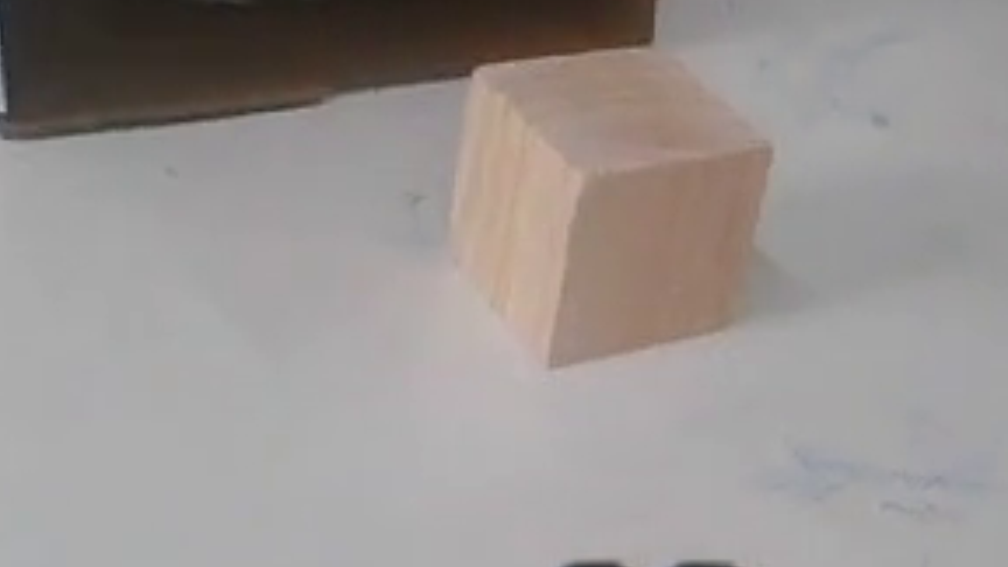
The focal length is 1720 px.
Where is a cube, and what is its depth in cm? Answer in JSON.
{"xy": [607, 176], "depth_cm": 42.4}
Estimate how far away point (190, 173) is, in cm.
50.7
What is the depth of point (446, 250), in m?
0.492
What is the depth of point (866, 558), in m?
0.405
